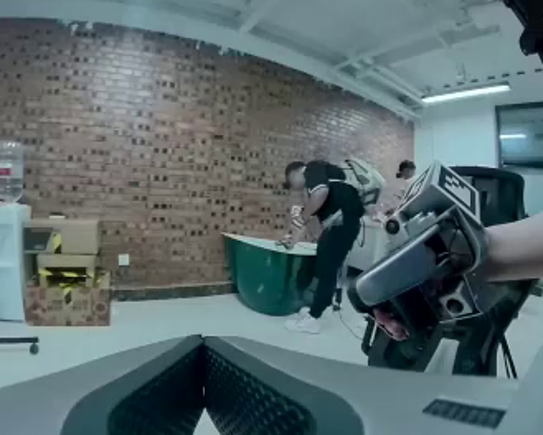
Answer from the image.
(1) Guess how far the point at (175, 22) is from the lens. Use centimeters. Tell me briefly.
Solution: From where the picture was taken, the point at (175, 22) is about 183 cm away.
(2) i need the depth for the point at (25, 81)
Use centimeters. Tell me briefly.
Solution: Measured from the camera, the point at (25, 81) is 118 cm away.
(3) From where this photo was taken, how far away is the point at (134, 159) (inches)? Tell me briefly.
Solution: From where the picture was taken, the point at (134, 159) is about 70 in away.
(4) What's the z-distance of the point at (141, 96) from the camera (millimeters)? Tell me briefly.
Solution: The estimated depth of the point at (141, 96) from the camera is 1754 mm.
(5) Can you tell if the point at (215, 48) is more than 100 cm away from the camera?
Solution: yes
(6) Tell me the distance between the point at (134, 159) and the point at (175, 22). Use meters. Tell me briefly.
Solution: The straight-line distance between the point at (134, 159) and the point at (175, 22) is 1.40 m.
